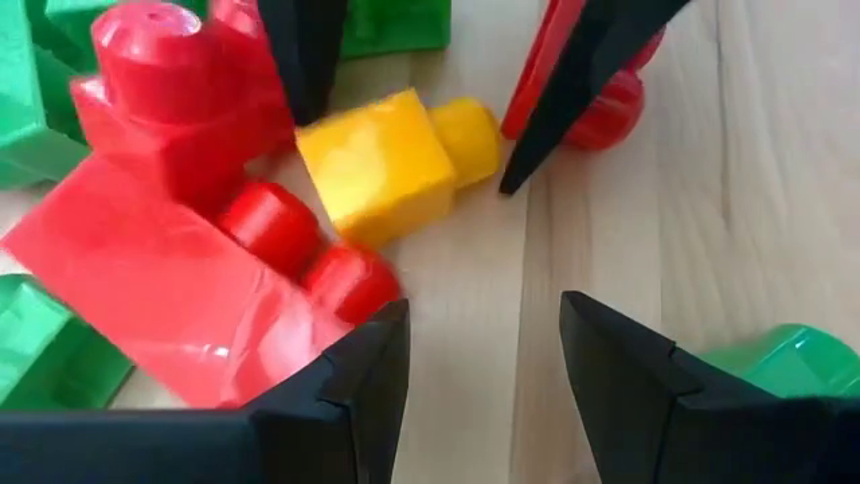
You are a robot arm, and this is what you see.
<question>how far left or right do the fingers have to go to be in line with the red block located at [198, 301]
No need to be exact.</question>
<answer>7 cm to the left, roughly.</answer>
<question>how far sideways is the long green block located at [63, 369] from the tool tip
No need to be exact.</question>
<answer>About 11 cm to the left, I think.</answer>
